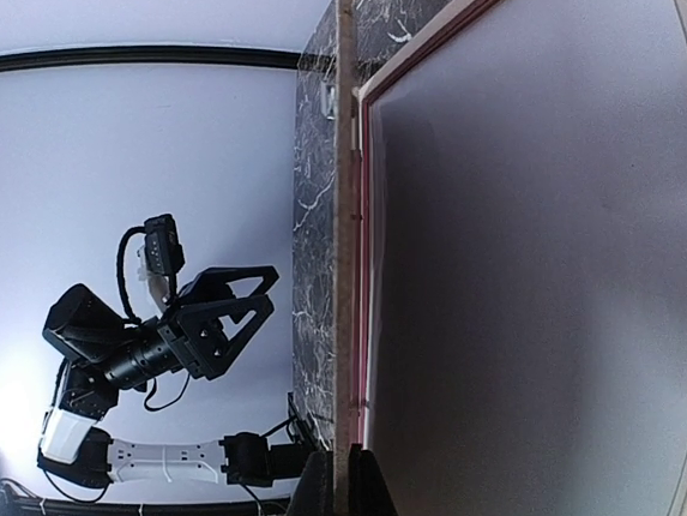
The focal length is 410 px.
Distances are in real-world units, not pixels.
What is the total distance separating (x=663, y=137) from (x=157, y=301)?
15.24 inches

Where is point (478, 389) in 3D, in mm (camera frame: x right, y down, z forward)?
(81, 78, 228)

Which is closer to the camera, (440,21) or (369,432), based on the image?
(440,21)

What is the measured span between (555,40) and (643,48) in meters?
0.053

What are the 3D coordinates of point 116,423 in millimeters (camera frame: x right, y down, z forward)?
(-481, 350, 734)

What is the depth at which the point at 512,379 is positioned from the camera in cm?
20.1

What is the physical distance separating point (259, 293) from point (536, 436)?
0.312 metres

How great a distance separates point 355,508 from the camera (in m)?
0.070

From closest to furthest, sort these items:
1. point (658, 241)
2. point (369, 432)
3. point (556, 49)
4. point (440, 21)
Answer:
point (658, 241) → point (556, 49) → point (440, 21) → point (369, 432)

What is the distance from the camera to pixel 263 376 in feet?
2.713

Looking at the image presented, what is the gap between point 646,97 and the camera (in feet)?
0.394

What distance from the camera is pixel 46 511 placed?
663 millimetres

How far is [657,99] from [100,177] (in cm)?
87.1

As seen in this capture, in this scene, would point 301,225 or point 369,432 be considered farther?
point 301,225

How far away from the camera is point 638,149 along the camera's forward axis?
0.418ft

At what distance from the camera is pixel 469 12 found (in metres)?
0.217

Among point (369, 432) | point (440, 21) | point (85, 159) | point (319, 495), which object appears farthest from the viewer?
point (85, 159)

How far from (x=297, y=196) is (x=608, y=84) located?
2.117 ft

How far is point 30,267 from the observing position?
681 millimetres

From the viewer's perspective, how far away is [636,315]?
130mm

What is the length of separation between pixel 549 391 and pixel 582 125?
0.408 ft

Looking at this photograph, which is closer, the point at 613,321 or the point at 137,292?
the point at 613,321

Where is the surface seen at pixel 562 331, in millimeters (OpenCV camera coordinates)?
(101, 34, 169)
